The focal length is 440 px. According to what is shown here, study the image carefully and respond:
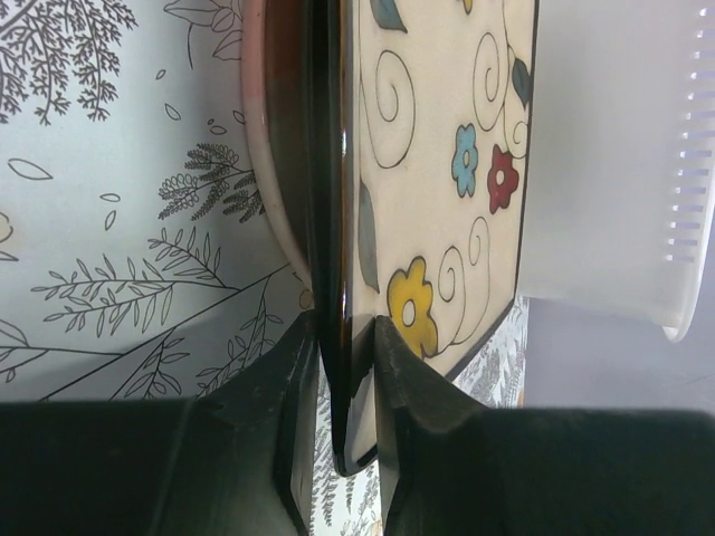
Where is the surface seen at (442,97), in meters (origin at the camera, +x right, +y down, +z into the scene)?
(0.037, -0.069, 0.173)

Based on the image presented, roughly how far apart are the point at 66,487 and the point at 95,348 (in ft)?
0.293

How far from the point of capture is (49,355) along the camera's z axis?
0.100 m

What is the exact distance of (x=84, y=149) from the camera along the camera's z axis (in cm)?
10.1

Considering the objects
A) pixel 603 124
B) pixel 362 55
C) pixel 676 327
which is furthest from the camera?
pixel 676 327

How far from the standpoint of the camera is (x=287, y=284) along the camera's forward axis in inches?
6.57

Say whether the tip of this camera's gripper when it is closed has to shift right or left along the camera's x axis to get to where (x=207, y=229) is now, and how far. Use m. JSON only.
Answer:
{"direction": "left", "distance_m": 0.042}

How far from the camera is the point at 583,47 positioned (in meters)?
0.302

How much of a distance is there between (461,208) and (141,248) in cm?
14.0

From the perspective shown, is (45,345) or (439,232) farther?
(439,232)

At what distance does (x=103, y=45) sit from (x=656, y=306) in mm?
365

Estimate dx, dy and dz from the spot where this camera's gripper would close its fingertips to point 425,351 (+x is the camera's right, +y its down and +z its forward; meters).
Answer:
(0.032, 0.014, 0.028)

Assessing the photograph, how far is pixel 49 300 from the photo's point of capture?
0.098 m

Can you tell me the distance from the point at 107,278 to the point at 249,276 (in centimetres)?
4.9

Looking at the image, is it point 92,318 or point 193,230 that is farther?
point 193,230

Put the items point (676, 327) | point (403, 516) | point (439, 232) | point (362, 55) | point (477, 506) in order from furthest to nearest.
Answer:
point (676, 327) → point (439, 232) → point (362, 55) → point (403, 516) → point (477, 506)

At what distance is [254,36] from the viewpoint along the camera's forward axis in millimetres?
136

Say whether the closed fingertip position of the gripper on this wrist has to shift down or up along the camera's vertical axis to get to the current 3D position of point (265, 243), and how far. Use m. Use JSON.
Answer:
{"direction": "up", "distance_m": 0.028}

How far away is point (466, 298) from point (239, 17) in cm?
15.3

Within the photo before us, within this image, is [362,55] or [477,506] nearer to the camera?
[477,506]

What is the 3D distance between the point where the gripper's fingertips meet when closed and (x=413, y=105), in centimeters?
8.0

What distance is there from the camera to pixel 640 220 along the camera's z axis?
0.298 m

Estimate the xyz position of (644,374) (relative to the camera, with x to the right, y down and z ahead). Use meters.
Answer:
(0.388, 0.135, 0.569)

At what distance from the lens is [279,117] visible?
0.143m

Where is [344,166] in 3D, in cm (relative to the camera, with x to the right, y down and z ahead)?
(-0.1, -2.8, 11.6)

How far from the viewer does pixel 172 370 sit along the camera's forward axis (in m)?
0.128

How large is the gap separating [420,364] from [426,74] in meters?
0.111
